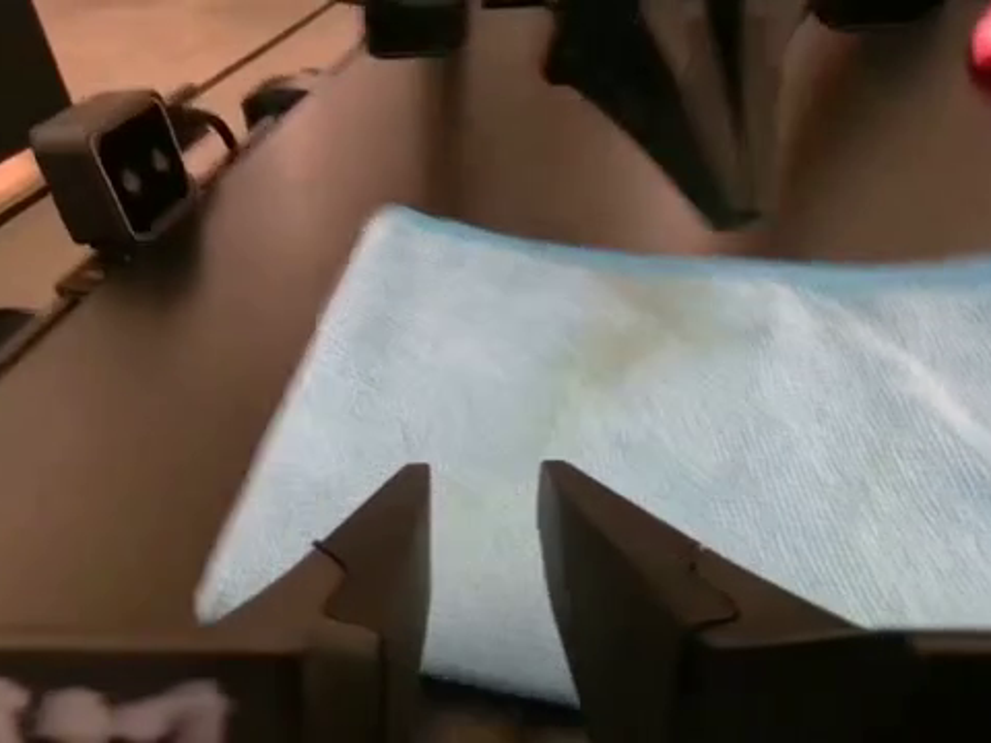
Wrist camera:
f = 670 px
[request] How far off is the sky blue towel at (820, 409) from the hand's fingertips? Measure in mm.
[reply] Roughly 124 mm.
